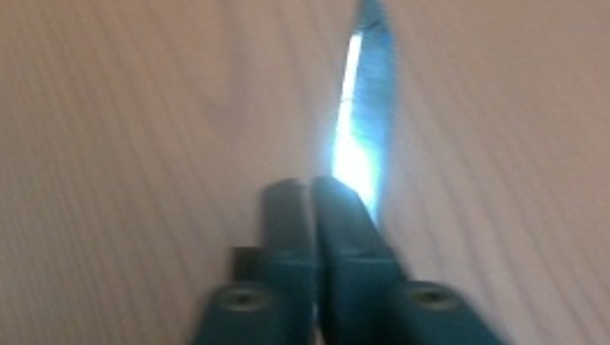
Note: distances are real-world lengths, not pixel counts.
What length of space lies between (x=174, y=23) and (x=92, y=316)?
9.5 cm

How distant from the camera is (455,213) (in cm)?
14.7

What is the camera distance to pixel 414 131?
0.504 feet

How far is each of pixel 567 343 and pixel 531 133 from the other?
0.198 feet

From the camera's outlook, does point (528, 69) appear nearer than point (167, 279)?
No

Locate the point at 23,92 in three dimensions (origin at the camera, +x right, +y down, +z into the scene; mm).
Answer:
(-90, -26, 152)

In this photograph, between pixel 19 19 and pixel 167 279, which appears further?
pixel 19 19

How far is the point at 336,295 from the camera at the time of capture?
0.076 metres

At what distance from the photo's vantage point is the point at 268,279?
76 mm

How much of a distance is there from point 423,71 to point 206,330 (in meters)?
0.120

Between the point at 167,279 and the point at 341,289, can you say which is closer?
the point at 341,289

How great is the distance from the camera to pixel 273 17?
0.536ft

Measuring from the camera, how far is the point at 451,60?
0.528 feet

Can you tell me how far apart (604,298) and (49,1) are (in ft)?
0.634

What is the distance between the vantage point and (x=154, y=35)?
0.160m

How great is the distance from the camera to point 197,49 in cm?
15.9

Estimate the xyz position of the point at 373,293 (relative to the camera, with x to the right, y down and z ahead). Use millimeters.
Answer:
(10, 19, 77)

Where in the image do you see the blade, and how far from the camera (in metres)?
[364,113], 0.154 metres
